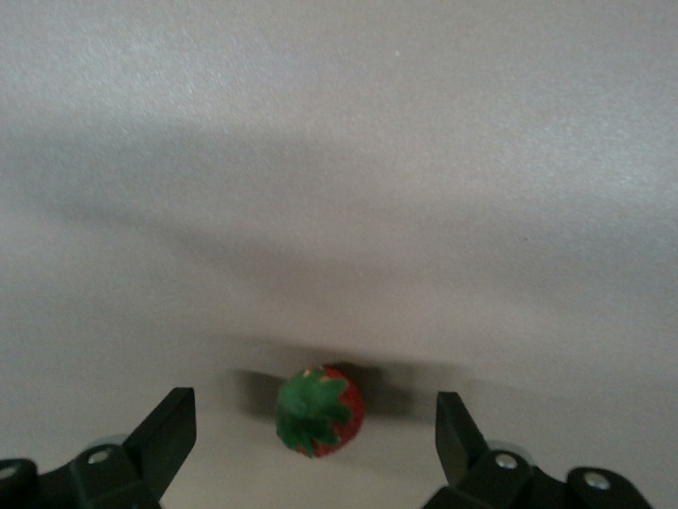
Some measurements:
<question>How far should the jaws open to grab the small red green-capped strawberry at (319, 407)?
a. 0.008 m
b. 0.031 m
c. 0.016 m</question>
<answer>b</answer>
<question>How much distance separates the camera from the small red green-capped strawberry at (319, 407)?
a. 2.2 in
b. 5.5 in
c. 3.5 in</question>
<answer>b</answer>
